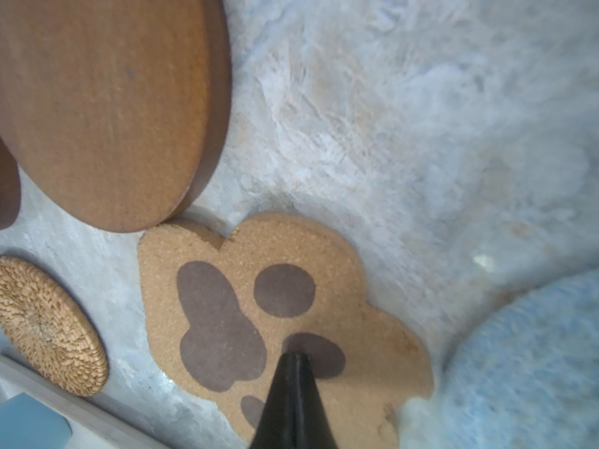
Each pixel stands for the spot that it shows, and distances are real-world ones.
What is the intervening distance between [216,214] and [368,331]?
0.211 feet

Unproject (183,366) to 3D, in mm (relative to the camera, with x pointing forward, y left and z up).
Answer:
(121, 57, -65)

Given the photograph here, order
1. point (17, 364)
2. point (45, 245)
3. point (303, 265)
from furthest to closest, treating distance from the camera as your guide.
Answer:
1. point (17, 364)
2. point (45, 245)
3. point (303, 265)

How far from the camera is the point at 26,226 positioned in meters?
0.137

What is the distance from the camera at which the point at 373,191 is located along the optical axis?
0.235ft

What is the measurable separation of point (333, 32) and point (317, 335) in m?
0.084

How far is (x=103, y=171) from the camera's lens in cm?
8.8

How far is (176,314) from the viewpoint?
0.109 metres

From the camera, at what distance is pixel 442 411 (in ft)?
0.286

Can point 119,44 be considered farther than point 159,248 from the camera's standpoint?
No

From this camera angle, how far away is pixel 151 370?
0.479 ft

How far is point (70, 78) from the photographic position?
0.078 metres

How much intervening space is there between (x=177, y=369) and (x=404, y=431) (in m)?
0.105

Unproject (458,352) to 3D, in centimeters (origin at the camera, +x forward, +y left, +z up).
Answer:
(7.6, -4.7, -3.6)

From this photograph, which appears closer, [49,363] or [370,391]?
[370,391]

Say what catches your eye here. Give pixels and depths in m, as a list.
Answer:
- brown cork paw-shaped coaster (225, 311): 0.098 m

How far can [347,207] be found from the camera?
7.5cm

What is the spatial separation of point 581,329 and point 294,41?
0.318 ft
